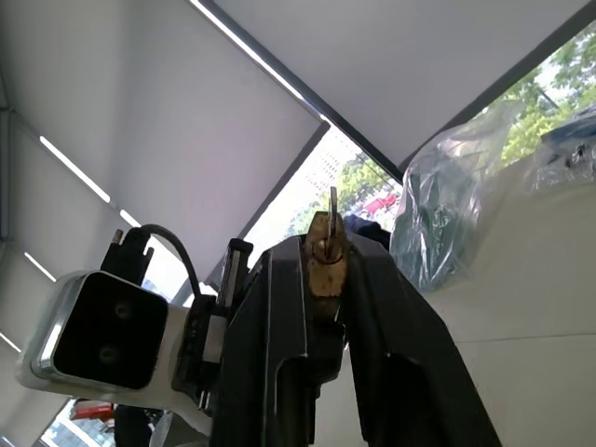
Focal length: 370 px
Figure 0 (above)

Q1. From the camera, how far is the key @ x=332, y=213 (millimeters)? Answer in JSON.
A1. {"value_mm": 85}

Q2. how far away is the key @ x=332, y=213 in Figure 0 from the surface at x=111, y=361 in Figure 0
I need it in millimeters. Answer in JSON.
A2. {"value_mm": 122}

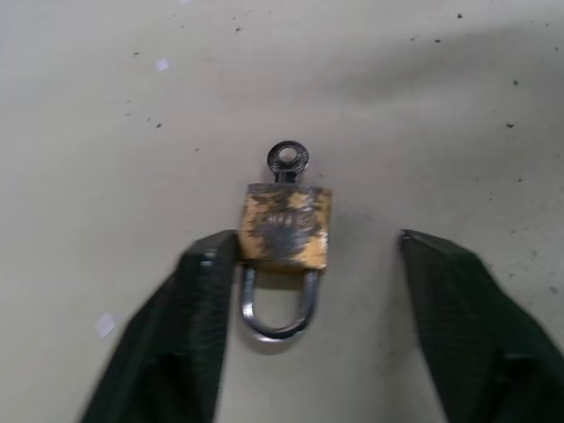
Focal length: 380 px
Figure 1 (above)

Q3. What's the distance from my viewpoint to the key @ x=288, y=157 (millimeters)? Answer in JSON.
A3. {"value_mm": 112}

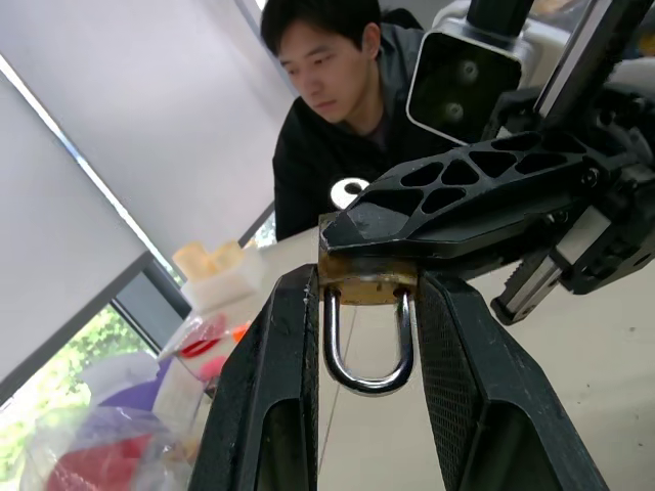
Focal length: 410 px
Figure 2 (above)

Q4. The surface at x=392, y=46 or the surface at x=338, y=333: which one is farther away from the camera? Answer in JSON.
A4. {"value": "surface at x=392, y=46"}

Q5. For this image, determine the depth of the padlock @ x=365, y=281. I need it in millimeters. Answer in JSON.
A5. {"value_mm": 99}

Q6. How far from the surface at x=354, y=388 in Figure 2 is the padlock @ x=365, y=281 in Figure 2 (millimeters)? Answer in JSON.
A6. {"value_mm": 25}

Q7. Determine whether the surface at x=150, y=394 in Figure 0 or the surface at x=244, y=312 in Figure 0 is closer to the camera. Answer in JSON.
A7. {"value": "surface at x=244, y=312 in Figure 0"}

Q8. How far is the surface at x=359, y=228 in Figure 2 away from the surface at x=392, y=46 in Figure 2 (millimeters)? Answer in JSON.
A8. {"value_mm": 826}

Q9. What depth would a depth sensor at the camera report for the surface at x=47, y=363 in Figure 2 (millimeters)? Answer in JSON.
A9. {"value_mm": 684}

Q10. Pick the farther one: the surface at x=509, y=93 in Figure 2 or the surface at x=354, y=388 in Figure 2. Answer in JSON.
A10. {"value": "surface at x=509, y=93 in Figure 2"}

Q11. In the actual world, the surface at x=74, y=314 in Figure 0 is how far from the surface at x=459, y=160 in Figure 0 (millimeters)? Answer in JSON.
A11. {"value_mm": 521}

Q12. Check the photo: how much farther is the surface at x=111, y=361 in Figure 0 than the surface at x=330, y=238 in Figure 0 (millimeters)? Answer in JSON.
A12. {"value_mm": 66}

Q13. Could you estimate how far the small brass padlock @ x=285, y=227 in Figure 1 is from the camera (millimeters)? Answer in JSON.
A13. {"value_mm": 103}

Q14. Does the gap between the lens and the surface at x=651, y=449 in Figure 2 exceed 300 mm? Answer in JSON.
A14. {"value": false}

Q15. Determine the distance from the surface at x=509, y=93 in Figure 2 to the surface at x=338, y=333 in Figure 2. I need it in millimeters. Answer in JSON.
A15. {"value_mm": 104}

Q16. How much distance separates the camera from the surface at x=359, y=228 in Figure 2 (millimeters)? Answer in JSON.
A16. {"value_mm": 102}

